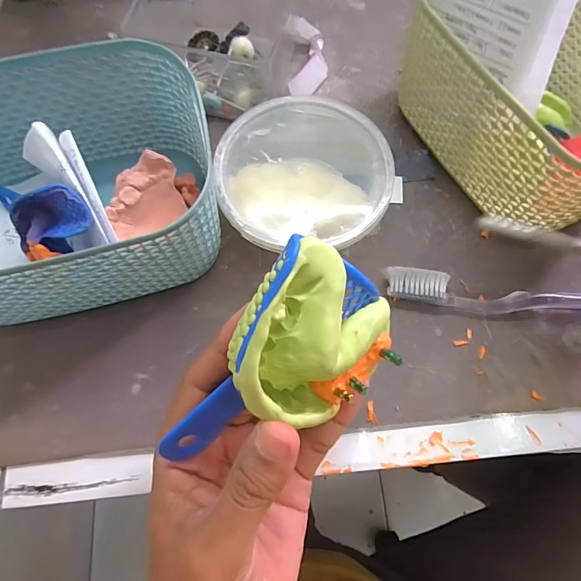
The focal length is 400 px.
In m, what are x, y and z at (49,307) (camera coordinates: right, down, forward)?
(-0.130, 0.009, 0.217)

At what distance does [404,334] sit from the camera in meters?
0.245

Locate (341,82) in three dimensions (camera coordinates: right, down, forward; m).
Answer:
(0.039, -0.160, 0.311)

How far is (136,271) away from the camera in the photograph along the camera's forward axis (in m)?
0.205

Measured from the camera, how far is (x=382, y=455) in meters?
0.226

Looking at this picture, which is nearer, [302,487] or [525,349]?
[302,487]

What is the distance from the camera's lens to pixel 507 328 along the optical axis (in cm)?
24.6

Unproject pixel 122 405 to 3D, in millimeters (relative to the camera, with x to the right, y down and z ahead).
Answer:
(-97, 66, 233)

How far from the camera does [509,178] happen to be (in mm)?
228

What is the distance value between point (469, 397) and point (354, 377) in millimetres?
109

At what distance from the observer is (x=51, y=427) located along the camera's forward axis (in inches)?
8.86

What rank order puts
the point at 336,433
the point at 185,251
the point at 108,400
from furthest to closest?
the point at 108,400 > the point at 185,251 > the point at 336,433

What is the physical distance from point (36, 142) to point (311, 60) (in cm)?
19.2

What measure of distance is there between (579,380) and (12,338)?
0.334m

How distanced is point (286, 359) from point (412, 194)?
7.17 inches

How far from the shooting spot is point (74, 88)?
0.745ft

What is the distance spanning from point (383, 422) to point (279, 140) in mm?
200

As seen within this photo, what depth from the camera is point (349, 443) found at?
22.8cm

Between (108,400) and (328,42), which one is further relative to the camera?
(328,42)

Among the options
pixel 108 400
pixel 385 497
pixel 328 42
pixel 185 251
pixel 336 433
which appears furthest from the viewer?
pixel 385 497

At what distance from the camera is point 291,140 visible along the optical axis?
0.288m

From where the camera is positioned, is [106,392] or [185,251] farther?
[106,392]

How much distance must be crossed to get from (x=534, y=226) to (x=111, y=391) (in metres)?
0.268
